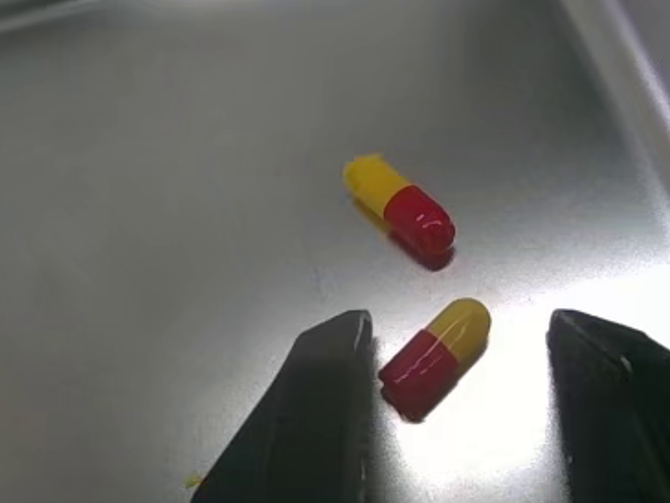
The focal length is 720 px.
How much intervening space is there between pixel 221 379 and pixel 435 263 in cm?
3.6

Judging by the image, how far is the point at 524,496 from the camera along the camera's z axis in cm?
8.9

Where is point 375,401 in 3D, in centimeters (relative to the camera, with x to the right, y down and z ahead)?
(0.6, 2.0, 9.7)

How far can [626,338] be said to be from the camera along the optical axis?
0.080 meters

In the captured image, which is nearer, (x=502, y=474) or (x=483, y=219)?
(x=502, y=474)

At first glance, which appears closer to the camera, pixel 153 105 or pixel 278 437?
pixel 278 437

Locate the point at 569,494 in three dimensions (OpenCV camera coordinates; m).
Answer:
(0.030, 0.031, 0.088)

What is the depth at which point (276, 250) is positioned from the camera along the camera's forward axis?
0.115 meters

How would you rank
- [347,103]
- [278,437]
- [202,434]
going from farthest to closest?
[347,103]
[202,434]
[278,437]

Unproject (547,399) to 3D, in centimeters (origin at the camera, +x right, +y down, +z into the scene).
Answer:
(2.8, 2.0, 9.3)

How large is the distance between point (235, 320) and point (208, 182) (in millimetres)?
26

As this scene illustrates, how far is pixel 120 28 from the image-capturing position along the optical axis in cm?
14.3

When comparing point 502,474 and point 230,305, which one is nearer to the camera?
point 502,474

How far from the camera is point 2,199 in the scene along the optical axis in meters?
0.128

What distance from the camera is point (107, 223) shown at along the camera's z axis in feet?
0.400

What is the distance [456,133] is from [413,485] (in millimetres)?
58

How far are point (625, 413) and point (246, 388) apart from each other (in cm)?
5.4

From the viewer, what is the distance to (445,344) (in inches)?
3.75

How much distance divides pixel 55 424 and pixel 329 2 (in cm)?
8.8

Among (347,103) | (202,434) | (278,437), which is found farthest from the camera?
(347,103)

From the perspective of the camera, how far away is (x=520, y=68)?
0.405 feet

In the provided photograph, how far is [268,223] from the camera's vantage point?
11.7 centimetres
